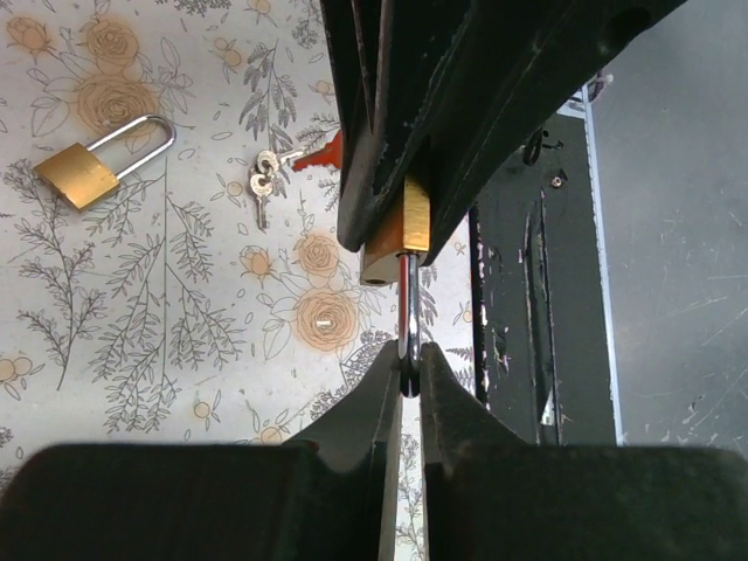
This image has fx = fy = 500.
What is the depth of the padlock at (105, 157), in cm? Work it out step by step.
Physical span ≈ 7.3 cm
Endpoints: (56, 189), (166, 119)
Apparent span = √((166 − 56)² + (189 − 119)²) = 130 px
Distance = focal length × physical span ÷ apparent span = 500 × 7.3 ÷ 130 = 28.1 cm
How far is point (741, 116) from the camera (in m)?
0.57
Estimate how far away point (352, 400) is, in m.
0.10
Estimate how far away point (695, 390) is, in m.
0.45
